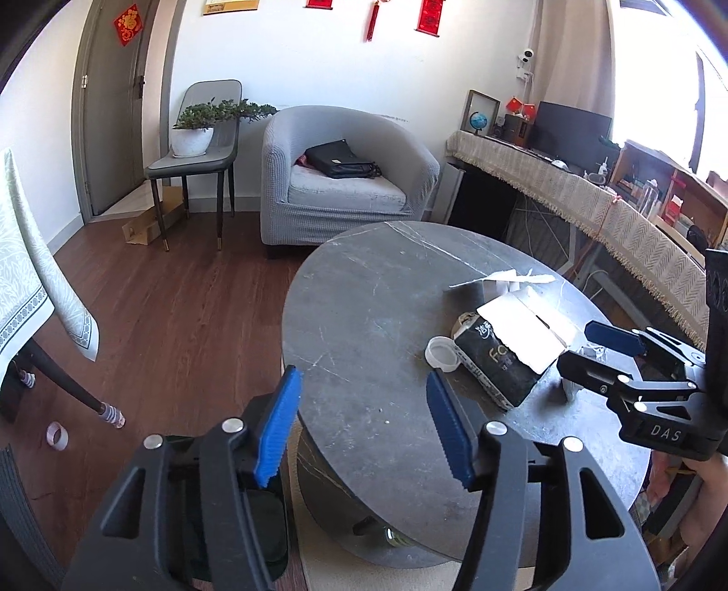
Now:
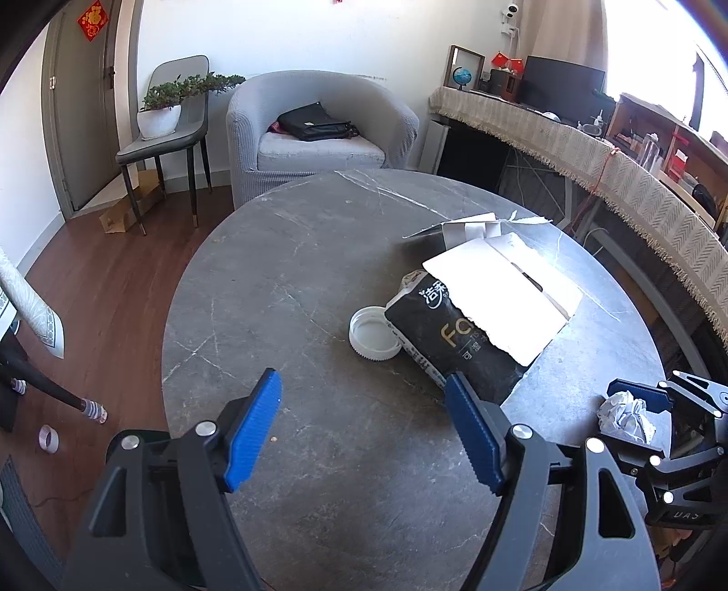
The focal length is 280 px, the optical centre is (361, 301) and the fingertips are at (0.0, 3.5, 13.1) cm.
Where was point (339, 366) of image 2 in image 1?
[421, 375]
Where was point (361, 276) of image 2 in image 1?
[425, 314]
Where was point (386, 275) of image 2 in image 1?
[442, 314]
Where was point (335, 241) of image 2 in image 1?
[400, 285]
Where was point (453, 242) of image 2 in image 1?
[489, 293]
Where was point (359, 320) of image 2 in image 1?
[431, 345]
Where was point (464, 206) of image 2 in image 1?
[489, 259]
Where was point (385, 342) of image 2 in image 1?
[449, 359]
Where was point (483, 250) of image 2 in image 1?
[512, 301]
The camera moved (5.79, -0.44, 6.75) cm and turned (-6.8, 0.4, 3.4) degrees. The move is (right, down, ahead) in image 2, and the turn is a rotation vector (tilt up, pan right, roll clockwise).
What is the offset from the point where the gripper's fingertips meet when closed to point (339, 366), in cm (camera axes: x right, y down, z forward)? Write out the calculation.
Same point in image 1: (421, 375)
Lens distortion: small
Corrected for the turn = (421, 375) rotated by (6.8, -0.4, -3.4) degrees = (421, 337)
Disparity in x = 421 − 339 = 82 px
Pixels from centre = 421 − 361 = 60 px
Depth = (focal length × move right − pixels from centre × move ahead) / disparity = (280 × 5.79 − 60 × 6.75) / 82 = (1621.2 − 405) / 82 = 1216.2 / 82 = 14.8 cm
Right of the camera = (x − centre x) × depth / focal length = (339 − 361) × 14.8 / 280 = -1.2 cm
Down from the camera = (y − centre y) × depth / focal length = (366 − 301) × 14.8 / 280 = 3.4 cm
Offset = (right, down, depth) − fingertips = (-1.2, 3.4, 14.8) − (0.0, 3.5, 13.1) = (-1.2, -0.1, 1.7) cm
Is that point where the fingertips would close? no
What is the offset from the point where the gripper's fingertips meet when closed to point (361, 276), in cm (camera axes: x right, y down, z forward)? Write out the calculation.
Same point in image 1: (425, 314)
Lens distortion: small
Corrected for the turn = (425, 314) rotated by (6.8, -0.4, -3.4) degrees = (423, 277)
Disparity in x = 423 − 361 = 62 px
Pixels from centre = 423 − 361 = 62 px
Depth = (focal length × move right − pixels from centre × move ahead) / disparity = (280 × 5.79 − 62 × 6.75) / 62 = (1621.2 − 418.5) / 62 = 1202.7 / 62 = 19.4 cm
Right of the camera = (x − centre x) × depth / focal length = (361 − 361) × 19.4 / 280 = 0.0 cm
Down from the camera = (y − centre y) × depth / focal length = (276 − 301) × 19.4 / 280 = -1.7 cm
Offset = (right, down, depth) − fingertips = (0.0, -1.7, 19.4) − (0.0, 3.5, 13.1) = (0.0, -5.2, 6.3) cm
Is that point where the fingertips would close? no
